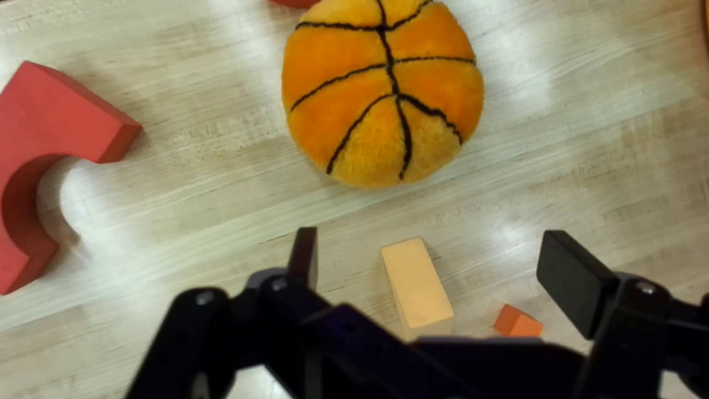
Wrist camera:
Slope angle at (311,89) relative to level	47°
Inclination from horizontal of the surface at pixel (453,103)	24°
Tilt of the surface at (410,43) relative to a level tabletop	8°
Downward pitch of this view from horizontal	81°
